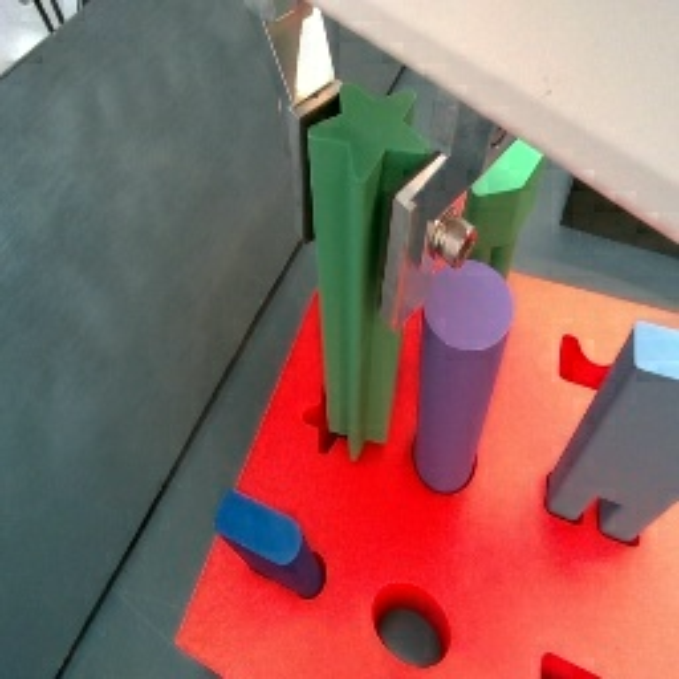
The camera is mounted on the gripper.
The depth of the spot at pixel (22, 452) is 9.9 inches.
In camera coordinates, the spot at pixel (539, 468) has a depth of 8.7 inches.
Of the spot at pixel (648, 558) and the spot at pixel (648, 261), the more distant from the viewpoint is the spot at pixel (648, 261).
Of the spot at pixel (51, 157) and the spot at pixel (399, 606), the shallower in depth is the spot at pixel (399, 606).
Relative to the camera, the spot at pixel (653, 356) sits at a depth of 5.2 inches.
